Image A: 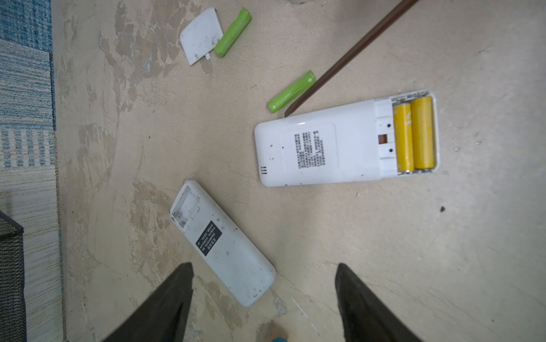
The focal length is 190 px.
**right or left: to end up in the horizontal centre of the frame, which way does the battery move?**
Left.

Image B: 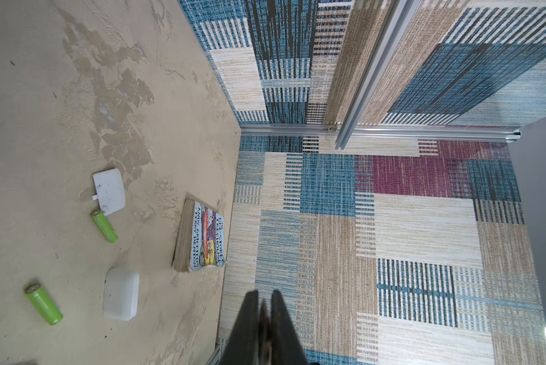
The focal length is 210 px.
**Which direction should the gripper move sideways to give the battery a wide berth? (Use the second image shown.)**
Right.

